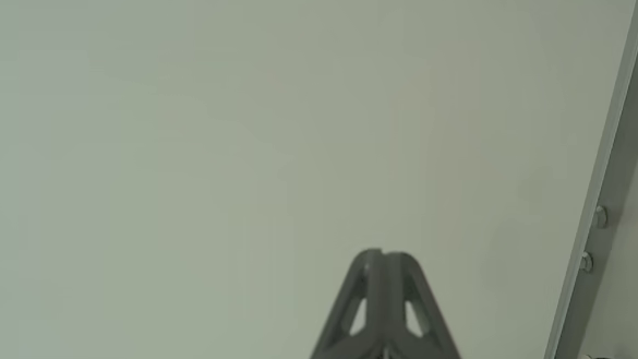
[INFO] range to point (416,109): 71.9 centimetres
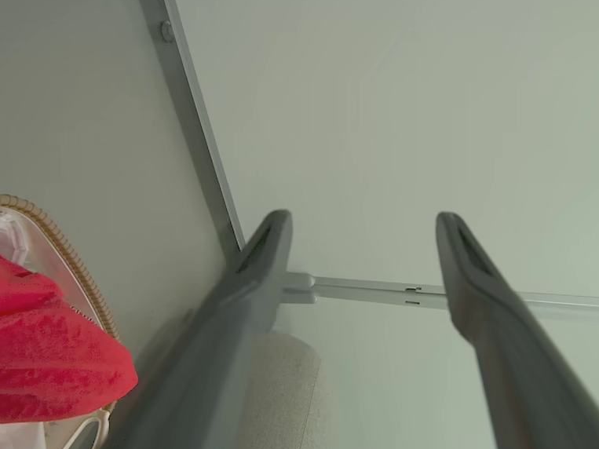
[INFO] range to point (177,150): 81.5 centimetres
